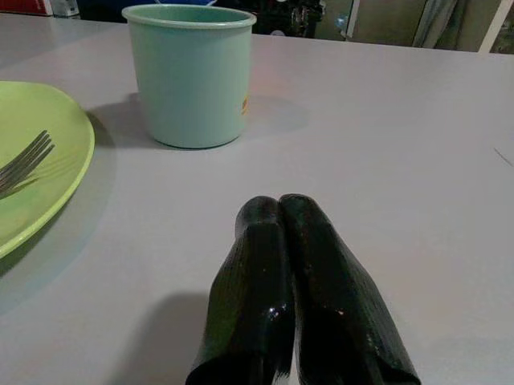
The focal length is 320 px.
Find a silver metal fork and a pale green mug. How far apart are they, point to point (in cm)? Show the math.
Silver metal fork: pixel (14, 172), depth ≈ 17.0 cm
Pale green mug: pixel (189, 48), depth ≈ 18.5 cm
Gap in the image plane ≈ 11.5 cm
Depth gap = 18.5 - 17.0 = 1.5 cm
Total distance = √(gap in the image plane² + depth gap²) = √(11.5² + 1.5²) = 11.6 cm
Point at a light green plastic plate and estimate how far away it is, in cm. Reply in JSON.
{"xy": [59, 180], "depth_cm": 16.3}
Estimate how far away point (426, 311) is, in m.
0.129
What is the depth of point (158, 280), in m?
0.133
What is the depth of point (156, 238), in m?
0.152
